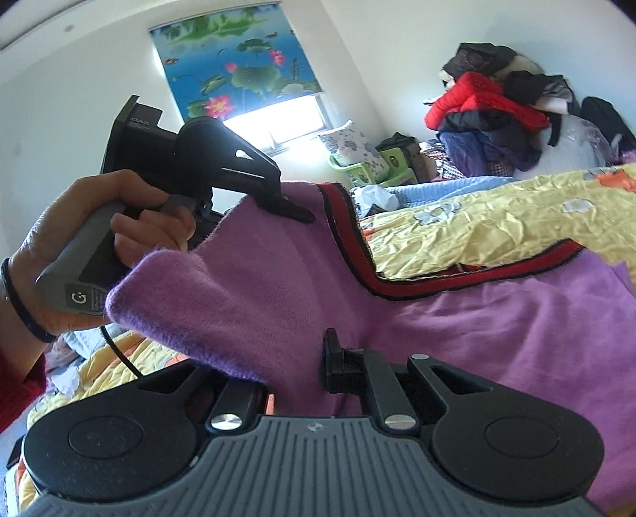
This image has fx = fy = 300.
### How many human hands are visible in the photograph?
One hand.

### The quilt at (496, 222) vs the sweater at (456, 318): how much deeper into the scene is the first? (Unit: inches) Digits only.
6.2

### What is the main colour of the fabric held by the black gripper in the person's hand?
The fabric is mainly purple.

### closer to camera: the surface at (312, 447) or the lotus-print blind at (235, 59)?
surface at (312, 447)

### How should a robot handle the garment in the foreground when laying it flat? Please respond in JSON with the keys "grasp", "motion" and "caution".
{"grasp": "Pinch the fabric gently near its edges at two separate points", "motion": "Lift it slowly, spread the grasp points apart until the fabric is lightly taut, then lower it onto the bed", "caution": "Avoid pulling hard on the trimmed edge, as this may stretch the fabric"}

